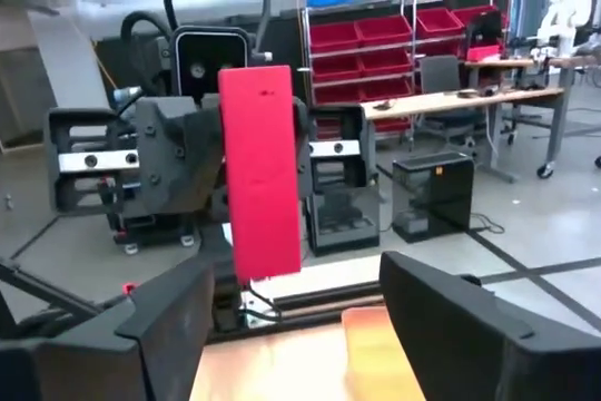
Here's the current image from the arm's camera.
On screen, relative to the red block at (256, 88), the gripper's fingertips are lower.
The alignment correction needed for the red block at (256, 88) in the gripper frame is 0.5 inches to the left and 1.9 inches up.
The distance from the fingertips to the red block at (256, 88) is 2.2 inches.
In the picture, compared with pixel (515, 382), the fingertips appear higher.
